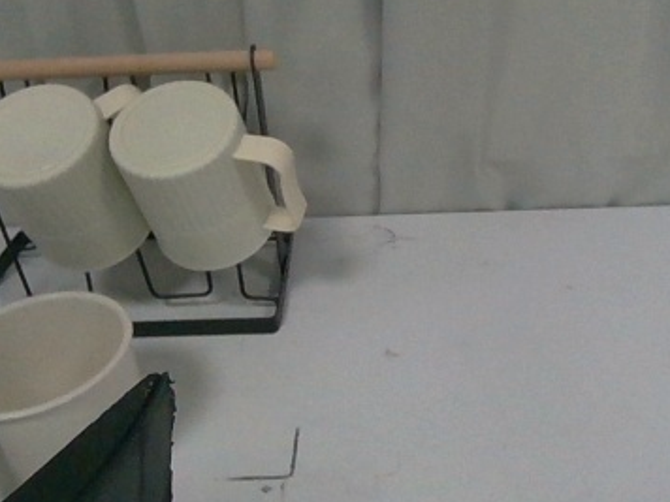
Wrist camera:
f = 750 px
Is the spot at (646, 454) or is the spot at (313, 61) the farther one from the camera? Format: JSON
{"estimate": "spot at (313, 61)"}
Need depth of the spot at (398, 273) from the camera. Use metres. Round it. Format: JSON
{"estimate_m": 0.57}
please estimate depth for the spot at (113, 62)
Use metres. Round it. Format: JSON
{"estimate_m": 0.48}
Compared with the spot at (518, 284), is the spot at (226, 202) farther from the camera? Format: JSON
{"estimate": false}
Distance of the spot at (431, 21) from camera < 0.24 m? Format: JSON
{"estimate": false}
